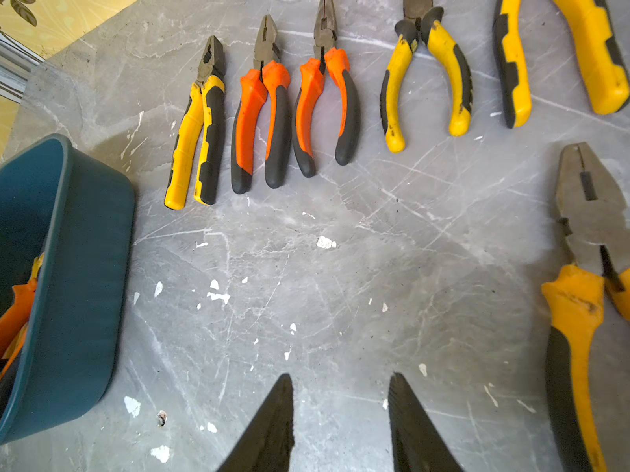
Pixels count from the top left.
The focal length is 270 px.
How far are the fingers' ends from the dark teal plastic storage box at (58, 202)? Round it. About 25 cm.
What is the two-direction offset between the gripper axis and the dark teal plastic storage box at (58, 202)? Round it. Shift 21 cm left and 2 cm up.
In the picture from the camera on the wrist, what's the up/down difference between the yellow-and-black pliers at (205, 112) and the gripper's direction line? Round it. Jog 7 cm up.
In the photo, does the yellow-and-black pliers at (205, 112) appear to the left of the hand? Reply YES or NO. YES
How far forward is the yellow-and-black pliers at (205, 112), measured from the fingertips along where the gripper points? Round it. It's 21 cm.
